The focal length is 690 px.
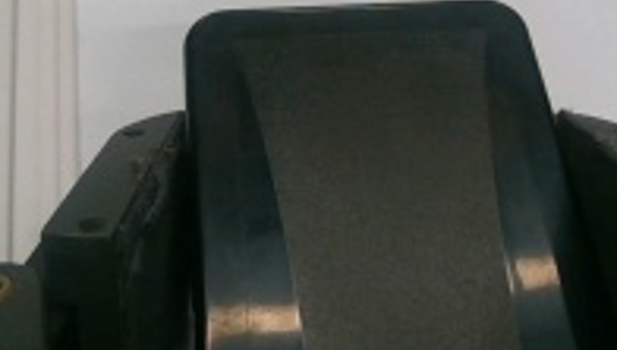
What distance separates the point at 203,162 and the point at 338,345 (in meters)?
0.026

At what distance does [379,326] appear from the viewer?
0.240ft

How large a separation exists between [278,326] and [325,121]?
25mm

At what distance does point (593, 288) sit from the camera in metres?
0.078

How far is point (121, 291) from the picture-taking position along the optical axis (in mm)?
66

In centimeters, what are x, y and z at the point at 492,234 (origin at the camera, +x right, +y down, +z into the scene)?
(2.1, 0.7, 7.8)

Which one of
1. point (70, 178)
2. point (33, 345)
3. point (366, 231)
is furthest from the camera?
point (70, 178)

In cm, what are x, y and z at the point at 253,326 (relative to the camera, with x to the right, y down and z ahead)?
(-0.6, 1.6, 7.3)

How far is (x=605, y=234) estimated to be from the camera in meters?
0.080

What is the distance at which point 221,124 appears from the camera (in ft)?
0.270

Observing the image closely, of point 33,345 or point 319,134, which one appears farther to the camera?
point 319,134

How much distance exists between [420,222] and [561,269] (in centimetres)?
1.7

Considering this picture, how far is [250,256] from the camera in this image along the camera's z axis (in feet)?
0.249

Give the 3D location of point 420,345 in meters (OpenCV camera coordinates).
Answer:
(0.012, 0.018, 0.072)

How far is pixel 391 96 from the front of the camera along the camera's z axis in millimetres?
85

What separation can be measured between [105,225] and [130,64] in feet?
0.228

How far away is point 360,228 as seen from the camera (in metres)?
0.077

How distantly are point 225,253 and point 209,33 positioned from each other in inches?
1.15

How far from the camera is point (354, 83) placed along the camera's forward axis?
0.279 feet

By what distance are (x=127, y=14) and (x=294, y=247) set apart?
77mm

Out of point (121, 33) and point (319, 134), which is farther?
point (121, 33)

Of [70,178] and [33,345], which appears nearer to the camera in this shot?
[33,345]

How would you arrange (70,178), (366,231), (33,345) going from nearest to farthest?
(33,345), (366,231), (70,178)
